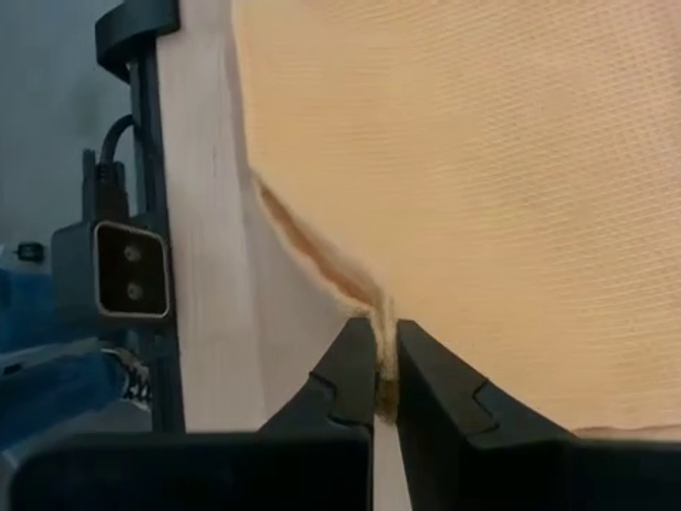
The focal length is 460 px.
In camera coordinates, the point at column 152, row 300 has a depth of 221 millimetres.
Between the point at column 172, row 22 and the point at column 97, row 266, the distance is 156 millimetres.
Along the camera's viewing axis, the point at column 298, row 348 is 218 millimetres out.
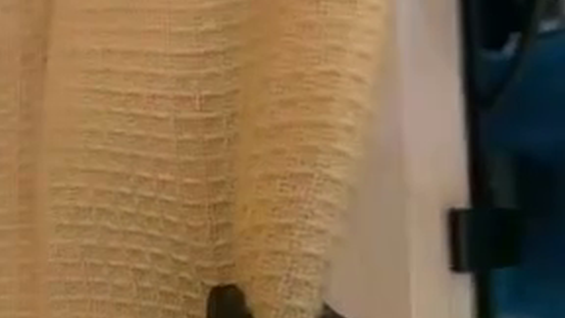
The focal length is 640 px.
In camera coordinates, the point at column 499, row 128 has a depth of 290 millimetres.
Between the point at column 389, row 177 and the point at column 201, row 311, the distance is 137 millimetres.
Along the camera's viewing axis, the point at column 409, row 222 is 235 millimetres out.
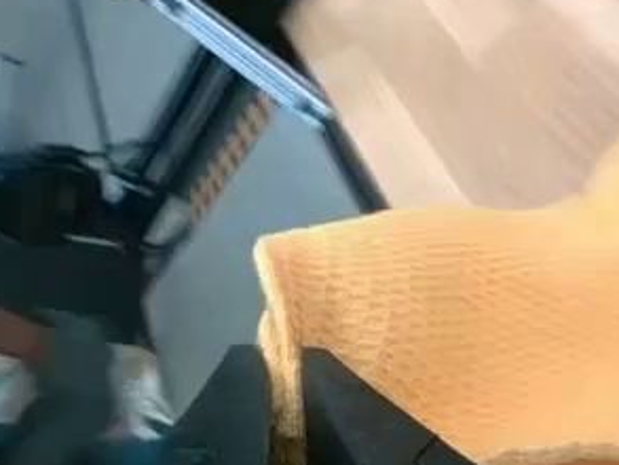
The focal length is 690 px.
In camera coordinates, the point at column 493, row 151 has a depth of 371 millimetres.
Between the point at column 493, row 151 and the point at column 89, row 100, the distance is 3203 millimetres.
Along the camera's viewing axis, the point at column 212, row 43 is 483 millimetres out.
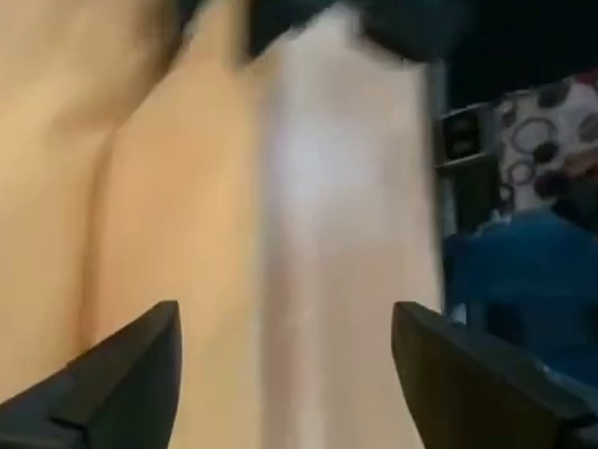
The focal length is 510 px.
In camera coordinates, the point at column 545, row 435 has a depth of 65 millimetres.
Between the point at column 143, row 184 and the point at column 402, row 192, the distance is 222 millimetres.
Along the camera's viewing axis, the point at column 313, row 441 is 272 millimetres out.
